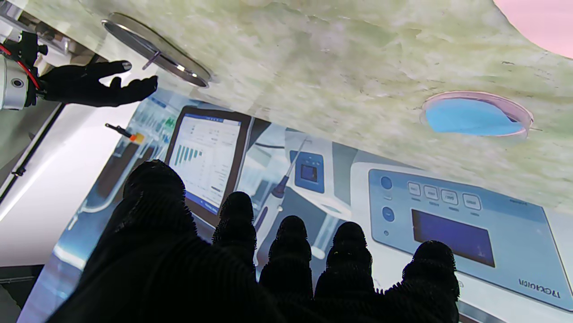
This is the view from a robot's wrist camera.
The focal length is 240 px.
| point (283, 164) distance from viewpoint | 27 inches |
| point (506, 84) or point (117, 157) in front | point (506, 84) |
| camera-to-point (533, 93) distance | 7 inches |
